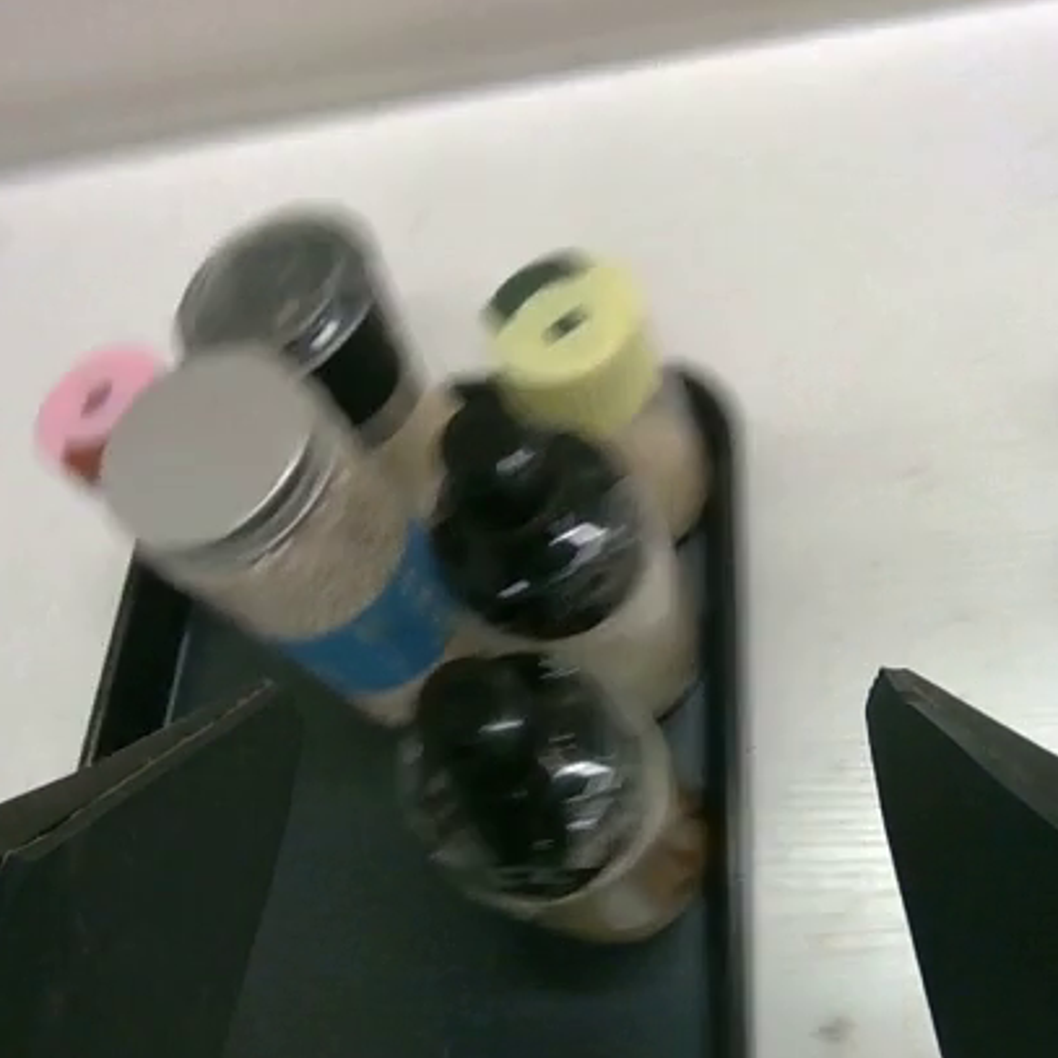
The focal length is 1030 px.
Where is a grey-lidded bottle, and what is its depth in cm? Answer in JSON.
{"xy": [250, 495], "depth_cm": 24.3}
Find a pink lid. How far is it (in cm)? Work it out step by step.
Location: (81, 409)
Edge pixels: (56, 462), (128, 344)
Size in pixels = √((128 - 56)² + (462 - 344)²) = 138 px
Physical size ≈ 4.5 cm
Depth = focal length · physical size / size in pixels = 1030 · 4.5 / 138 = 33.6 cm
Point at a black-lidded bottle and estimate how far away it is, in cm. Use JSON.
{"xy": [549, 544], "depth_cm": 24.8}
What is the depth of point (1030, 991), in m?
0.094
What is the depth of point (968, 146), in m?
0.432
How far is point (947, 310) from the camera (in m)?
0.398
